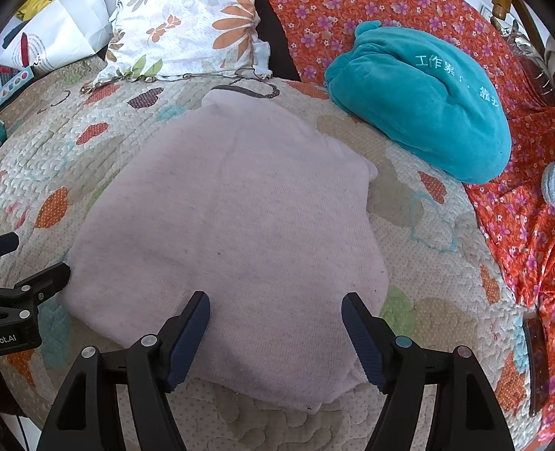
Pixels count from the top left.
Is the pale pink knit garment at (235,224) nearer to the point the photo was taken from than pixel (223,382)? Write 1 for yes and 0 for no. Not visible? Then just say "NOT_FOUND". 0.
Give the pixel coordinates of a teal plush cushion. Not visible? Then just say "NOT_FOUND". (420,102)
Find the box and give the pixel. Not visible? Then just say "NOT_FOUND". NOT_FOUND
